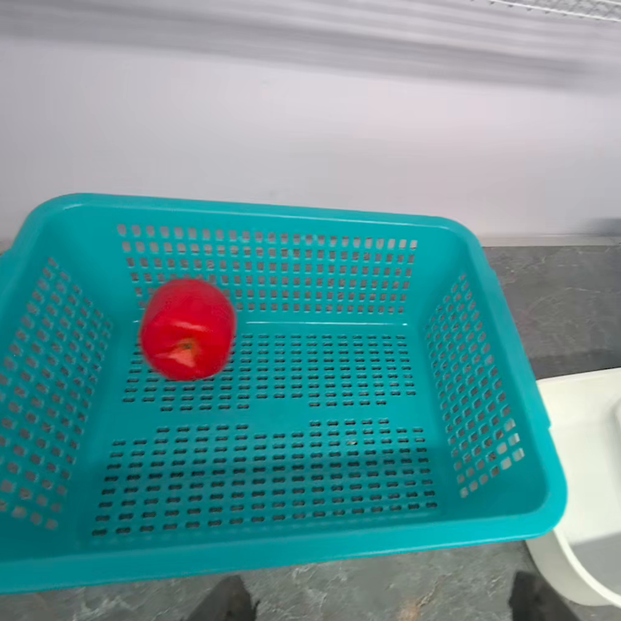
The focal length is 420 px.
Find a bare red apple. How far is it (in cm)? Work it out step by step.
Location: (188, 328)
Edge pixels: (176, 380), (200, 280)
Span in pixels = √((200 − 176)² + (380 − 280)²) = 103 px
True span ≈ 7.8 cm
Distance from the camera = focal length × true span / span in pixels = 420 × 7.8 / 103 = 31.8 cm
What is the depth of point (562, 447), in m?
0.391
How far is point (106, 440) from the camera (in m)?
0.324
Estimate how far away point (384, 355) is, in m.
0.414
